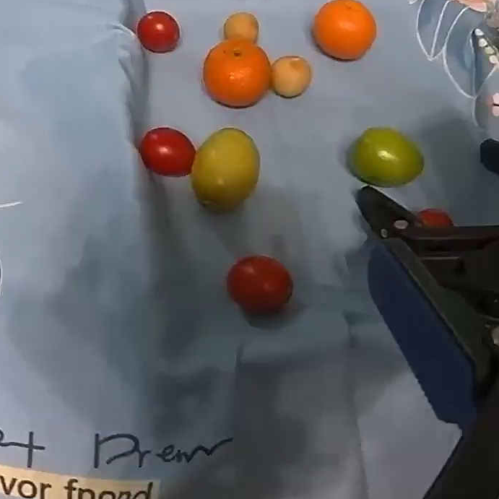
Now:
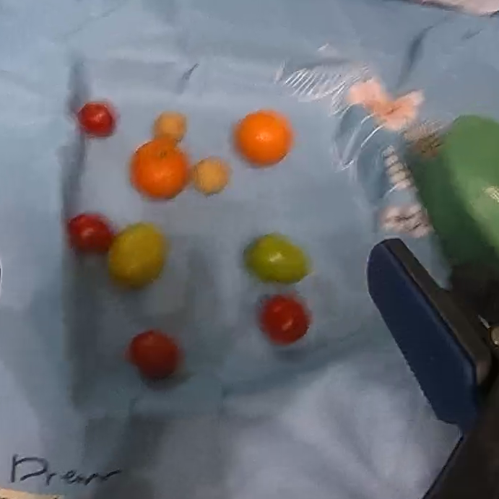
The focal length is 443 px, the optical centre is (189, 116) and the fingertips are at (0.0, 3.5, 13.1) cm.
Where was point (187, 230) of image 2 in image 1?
[277, 136]
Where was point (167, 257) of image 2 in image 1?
[259, 167]
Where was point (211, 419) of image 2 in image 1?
[339, 357]
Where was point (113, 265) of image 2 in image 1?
[197, 185]
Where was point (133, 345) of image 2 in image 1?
[231, 277]
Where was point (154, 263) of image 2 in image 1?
[246, 176]
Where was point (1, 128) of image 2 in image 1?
[50, 58]
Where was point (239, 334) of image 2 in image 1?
[357, 249]
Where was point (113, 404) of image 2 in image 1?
[215, 354]
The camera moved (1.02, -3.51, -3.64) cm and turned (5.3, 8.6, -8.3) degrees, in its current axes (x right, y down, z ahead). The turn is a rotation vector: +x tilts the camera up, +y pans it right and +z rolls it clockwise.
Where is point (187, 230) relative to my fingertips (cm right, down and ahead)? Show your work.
In image 1: (277, 136)
Lens distortion: small
Corrected for the turn = (277, 136) rotated by (-5.3, -8.6, 8.3) degrees = (203, 184)
Parallax in y = 184 - 230 = -46 px
Pixels from centre = 184 - 116 = 68 px
Depth = (focal length · move down - pixels from centre · move ahead) / parallax = (443 · (-3.51) - 68 · (-3.64)) / (-46) = (-1554.93 - (-247.52)) / (-46) = -1307.41 / (-46) = 28.4 cm
Right of the camera = (x - centre x) · depth / focal length = (187 - 189) · 28.4 / 443 = -0.1 cm
Down from the camera = (y - centre y) · depth / focal length = (230 - 116) · 28.4 / 443 = 7.3 cm
Offset = (right, down, depth) - fingertips = (-0.1, 7.3, 28.4) - (0.0, 3.5, 13.1) = (-0.1, 3.8, 15.3) cm
Would the fingertips close on that exact spot? no
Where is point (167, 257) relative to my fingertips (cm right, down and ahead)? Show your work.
In image 1: (259, 167)
Lens distortion: too large to triangulate
Estimated depth ≈ 24.6 cm
Right of the camera ≈ -1.3 cm
Down from the camera ≈ 8.1 cm
Offset = (right, down, depth) - fingertips = (-1.3, 8.1, 24.6) - (0.0, 3.5, 13.1) = (-1.3, 4.6, 11.5) cm
Would the fingertips close on that exact spot? no
